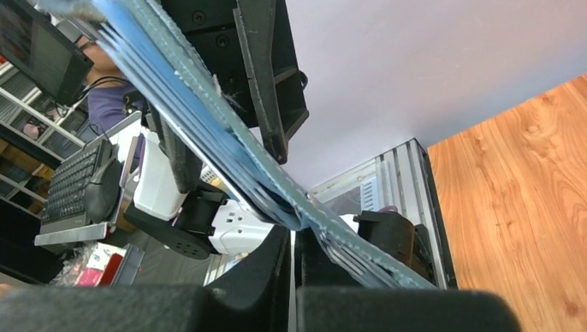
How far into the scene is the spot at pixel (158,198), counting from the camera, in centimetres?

~43 centimetres

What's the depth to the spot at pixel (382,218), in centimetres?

~44 centimetres

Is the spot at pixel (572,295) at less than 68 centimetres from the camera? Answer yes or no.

Yes

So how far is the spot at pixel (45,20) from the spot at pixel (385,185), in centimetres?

~57 centimetres

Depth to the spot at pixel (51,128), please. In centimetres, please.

~389 centimetres

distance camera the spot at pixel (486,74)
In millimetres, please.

~610 millimetres

